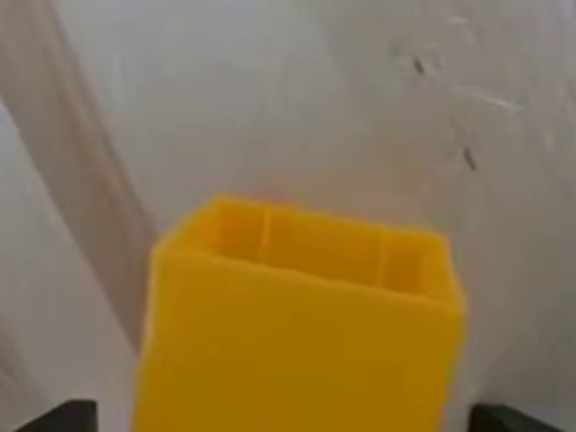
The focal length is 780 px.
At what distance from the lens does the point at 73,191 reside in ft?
0.335

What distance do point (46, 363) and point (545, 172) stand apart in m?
0.070

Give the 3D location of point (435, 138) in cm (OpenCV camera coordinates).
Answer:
(1.7, -0.9, 9.6)

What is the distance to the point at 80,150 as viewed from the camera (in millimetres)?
101

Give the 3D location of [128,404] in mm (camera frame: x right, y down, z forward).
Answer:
(-23, 27, 107)

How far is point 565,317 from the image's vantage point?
98 millimetres

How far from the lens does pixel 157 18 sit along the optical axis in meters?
0.097

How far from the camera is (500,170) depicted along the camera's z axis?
3.76 inches

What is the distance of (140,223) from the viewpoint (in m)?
0.102

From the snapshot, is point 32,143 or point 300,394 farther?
point 32,143

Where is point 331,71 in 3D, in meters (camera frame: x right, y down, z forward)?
(0.005, -0.017, 0.095)

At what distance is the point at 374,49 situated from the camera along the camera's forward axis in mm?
94

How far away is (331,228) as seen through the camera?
0.312 ft

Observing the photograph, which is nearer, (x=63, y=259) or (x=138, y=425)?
(x=138, y=425)

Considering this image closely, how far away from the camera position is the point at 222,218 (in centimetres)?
9.5

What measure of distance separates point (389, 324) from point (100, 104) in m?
0.047

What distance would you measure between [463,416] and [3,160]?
69mm

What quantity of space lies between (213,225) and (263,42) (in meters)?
0.023
